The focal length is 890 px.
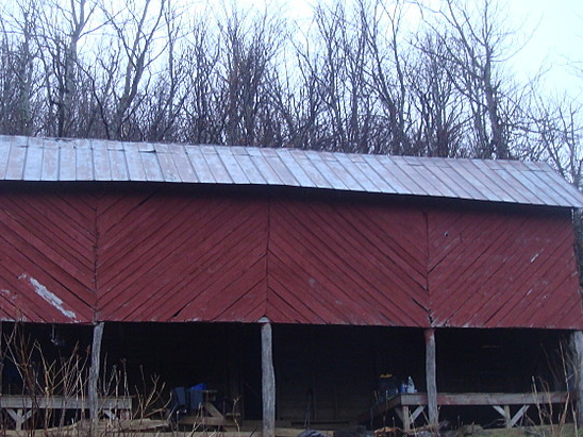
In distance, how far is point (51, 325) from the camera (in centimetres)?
1707

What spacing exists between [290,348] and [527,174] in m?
6.14

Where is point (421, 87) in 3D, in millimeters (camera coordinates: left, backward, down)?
(-5146, -35489, -5180)

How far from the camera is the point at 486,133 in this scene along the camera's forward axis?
33.3 m

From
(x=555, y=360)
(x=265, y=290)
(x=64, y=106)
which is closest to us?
(x=265, y=290)

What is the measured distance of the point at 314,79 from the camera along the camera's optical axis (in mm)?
35283

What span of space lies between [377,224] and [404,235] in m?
0.56

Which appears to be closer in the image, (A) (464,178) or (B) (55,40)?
(A) (464,178)

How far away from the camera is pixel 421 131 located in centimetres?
3364

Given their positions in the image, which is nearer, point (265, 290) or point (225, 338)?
point (265, 290)

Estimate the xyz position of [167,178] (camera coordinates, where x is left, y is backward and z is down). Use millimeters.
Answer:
(2172, -15448, -709)

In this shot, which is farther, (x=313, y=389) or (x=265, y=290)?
(x=313, y=389)

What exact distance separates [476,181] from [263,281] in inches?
195

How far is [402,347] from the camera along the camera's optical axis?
19.4 meters

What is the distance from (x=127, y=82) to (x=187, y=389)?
17954 mm

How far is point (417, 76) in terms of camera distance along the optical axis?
35989mm

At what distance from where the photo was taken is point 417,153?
105ft

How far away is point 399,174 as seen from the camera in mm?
17515

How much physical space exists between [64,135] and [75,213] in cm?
1492

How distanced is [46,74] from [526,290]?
21.4m

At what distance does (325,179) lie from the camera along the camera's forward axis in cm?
1638

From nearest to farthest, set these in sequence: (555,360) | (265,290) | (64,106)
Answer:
(265,290)
(555,360)
(64,106)

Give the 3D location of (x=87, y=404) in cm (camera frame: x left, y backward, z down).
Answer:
(351, -1509, 321)
